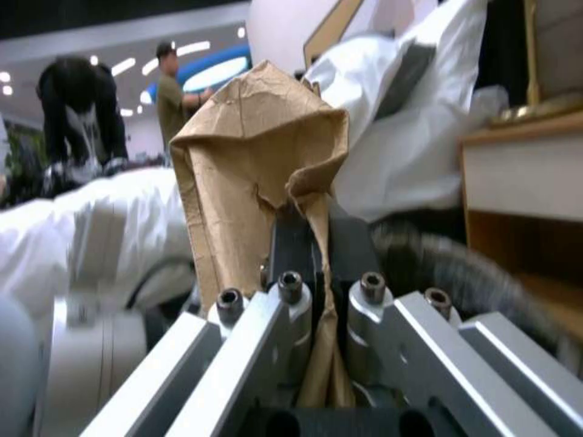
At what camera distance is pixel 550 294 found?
78.2 centimetres

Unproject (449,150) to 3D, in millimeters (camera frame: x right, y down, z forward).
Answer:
(456, -151, 860)

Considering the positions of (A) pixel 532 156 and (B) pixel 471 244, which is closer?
(A) pixel 532 156

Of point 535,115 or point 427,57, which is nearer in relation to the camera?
point 535,115

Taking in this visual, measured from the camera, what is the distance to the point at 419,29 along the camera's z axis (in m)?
1.066

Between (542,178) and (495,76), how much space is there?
44.6 centimetres

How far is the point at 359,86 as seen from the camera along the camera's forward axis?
0.839 metres

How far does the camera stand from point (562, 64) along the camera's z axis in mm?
823

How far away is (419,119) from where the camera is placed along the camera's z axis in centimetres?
87.6

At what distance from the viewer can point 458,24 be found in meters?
0.927

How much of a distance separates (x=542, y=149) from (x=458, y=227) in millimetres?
314

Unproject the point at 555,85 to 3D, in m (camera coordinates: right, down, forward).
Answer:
(0.758, -0.291, 0.850)

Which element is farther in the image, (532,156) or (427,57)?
(427,57)

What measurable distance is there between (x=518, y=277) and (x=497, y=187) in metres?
0.275

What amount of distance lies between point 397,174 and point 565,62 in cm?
52.0

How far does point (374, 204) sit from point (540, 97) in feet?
1.926

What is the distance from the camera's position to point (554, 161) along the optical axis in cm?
62.2

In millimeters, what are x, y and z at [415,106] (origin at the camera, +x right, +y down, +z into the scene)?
(398, -275, 961)

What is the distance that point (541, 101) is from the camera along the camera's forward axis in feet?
2.906

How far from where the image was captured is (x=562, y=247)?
852 millimetres

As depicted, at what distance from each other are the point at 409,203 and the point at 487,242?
0.890 ft
